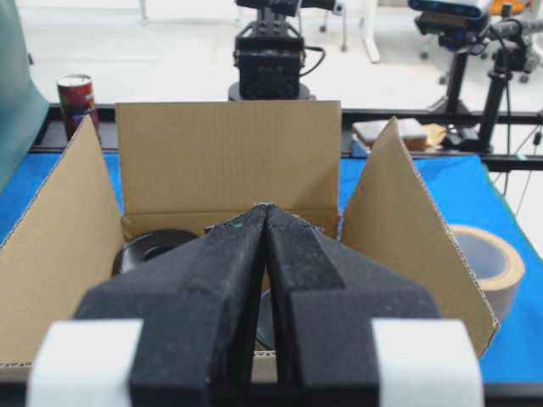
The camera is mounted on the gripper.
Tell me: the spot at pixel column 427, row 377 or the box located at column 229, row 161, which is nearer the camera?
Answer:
The spot at pixel column 427, row 377.
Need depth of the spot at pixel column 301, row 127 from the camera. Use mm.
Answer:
About 444 mm.
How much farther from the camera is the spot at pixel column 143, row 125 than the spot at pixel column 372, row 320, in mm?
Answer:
About 369 mm.
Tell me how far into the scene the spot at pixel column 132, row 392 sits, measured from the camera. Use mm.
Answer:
About 61 mm.
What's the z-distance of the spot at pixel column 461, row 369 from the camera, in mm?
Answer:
About 64 mm.
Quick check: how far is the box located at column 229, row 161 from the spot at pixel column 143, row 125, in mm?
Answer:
About 76 mm.
